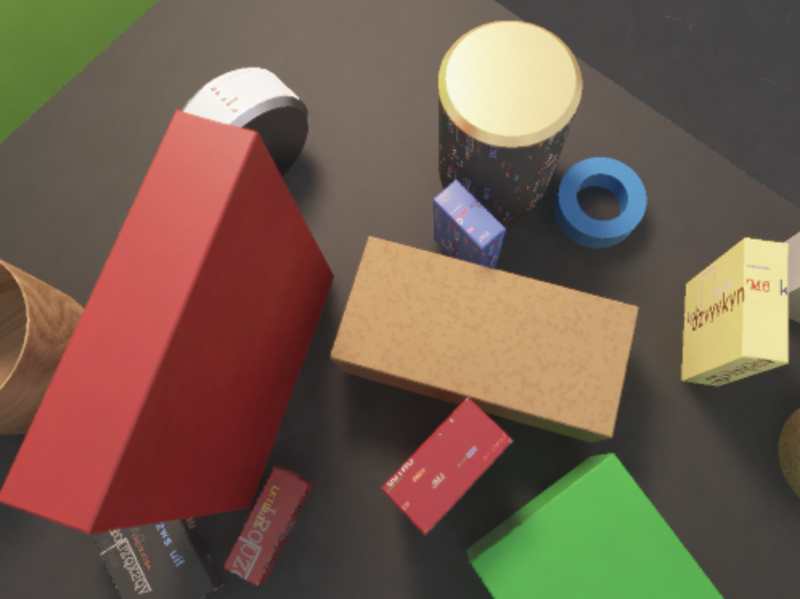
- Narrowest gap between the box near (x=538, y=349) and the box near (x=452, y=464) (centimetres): 0.5 cm
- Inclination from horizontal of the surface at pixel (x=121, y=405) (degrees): 0°
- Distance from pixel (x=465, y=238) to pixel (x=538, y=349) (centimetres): 7.3 cm
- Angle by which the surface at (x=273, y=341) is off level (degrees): 90°
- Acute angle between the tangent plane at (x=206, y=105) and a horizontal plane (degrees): 8°
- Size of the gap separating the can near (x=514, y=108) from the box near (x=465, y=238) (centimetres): 0.9 cm
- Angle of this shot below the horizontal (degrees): 75°
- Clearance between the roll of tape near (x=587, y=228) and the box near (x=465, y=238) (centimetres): 4.9 cm
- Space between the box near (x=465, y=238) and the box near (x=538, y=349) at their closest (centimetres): 0.4 cm
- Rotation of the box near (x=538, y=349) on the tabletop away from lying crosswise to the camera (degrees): 16°
